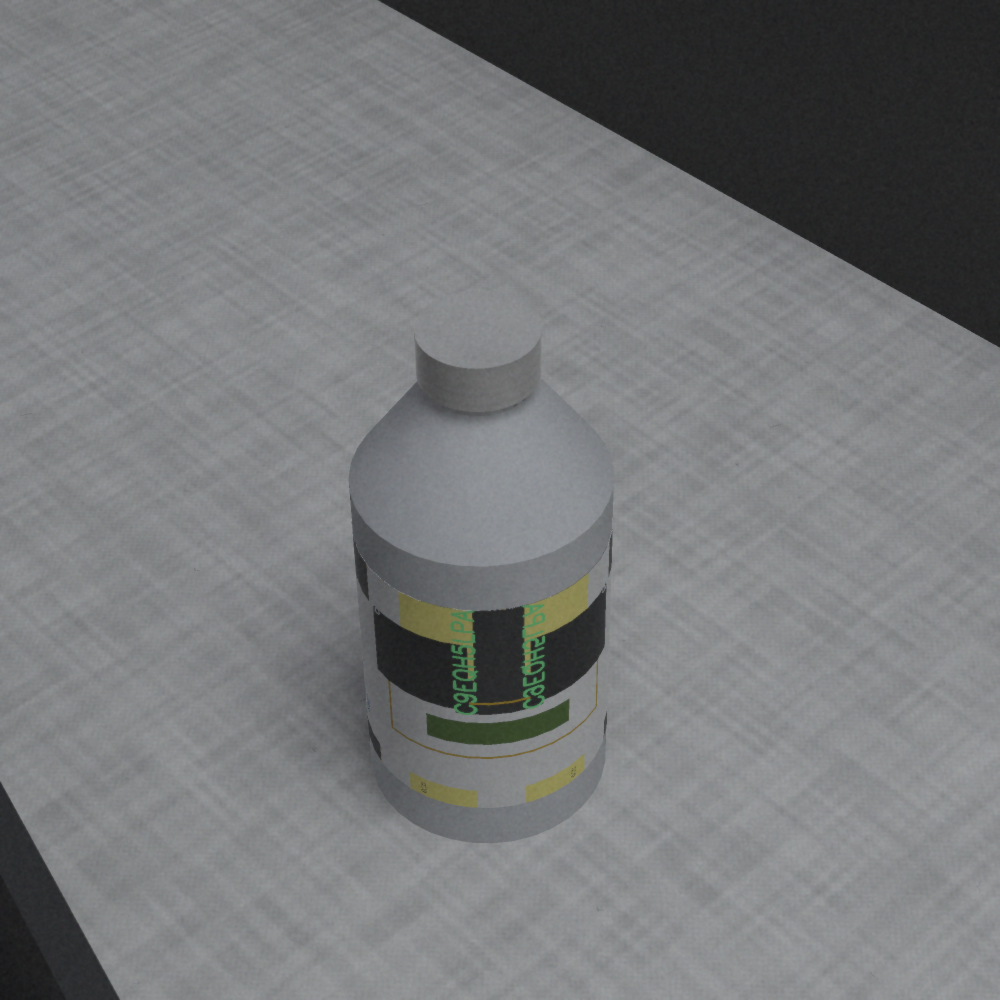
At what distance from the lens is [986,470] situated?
69.0 cm

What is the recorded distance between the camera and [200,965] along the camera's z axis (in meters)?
0.553

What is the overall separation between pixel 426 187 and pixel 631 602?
23.2 cm

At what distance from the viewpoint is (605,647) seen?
1.846 feet

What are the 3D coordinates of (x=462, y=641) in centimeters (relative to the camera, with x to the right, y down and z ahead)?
(-0.9, 3.5, 52.9)

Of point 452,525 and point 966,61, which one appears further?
point 966,61

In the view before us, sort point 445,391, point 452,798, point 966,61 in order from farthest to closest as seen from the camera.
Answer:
1. point 966,61
2. point 452,798
3. point 445,391

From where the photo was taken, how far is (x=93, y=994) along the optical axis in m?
0.405

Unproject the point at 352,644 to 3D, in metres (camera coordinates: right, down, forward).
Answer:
(-0.044, 0.043, 0.637)

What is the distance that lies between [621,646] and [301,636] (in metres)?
0.095

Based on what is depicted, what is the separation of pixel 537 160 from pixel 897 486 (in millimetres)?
219

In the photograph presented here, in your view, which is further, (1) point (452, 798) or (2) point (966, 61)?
(2) point (966, 61)

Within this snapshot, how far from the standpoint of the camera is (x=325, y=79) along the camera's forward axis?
870 mm

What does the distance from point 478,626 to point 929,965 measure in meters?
0.147

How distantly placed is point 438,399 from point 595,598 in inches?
2.83

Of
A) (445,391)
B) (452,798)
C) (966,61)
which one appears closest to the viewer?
(445,391)

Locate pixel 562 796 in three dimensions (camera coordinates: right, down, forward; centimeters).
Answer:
(1.7, 8.0, 57.9)

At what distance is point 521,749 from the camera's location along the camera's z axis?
21.95 inches

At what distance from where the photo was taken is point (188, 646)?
0.637m

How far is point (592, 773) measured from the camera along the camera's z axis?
0.587 metres

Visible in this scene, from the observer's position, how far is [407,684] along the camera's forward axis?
548 millimetres

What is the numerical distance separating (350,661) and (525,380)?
0.519 ft

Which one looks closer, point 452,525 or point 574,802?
point 452,525
